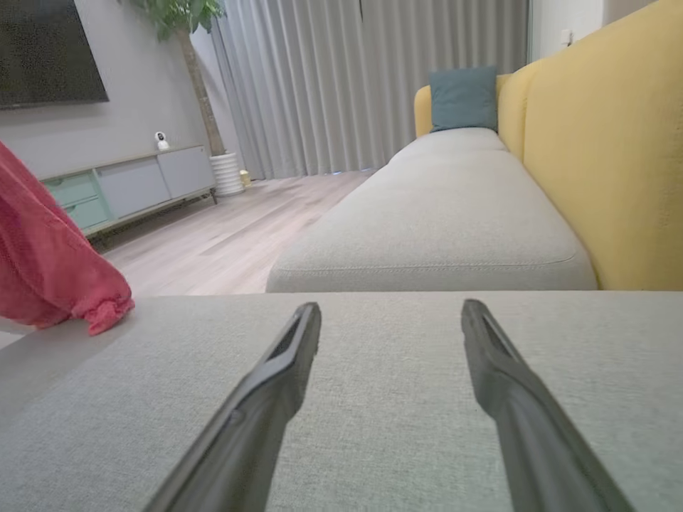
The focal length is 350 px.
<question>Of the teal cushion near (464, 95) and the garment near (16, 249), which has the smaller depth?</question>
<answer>garment</answer>
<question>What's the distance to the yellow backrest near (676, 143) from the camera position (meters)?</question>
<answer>0.345</answer>
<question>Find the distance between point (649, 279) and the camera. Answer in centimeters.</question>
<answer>40.2</answer>
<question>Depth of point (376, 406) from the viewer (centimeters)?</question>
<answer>22.5</answer>
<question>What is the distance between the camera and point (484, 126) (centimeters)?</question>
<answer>239.4</answer>
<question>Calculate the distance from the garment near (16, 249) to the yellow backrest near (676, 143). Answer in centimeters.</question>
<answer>73.7</answer>
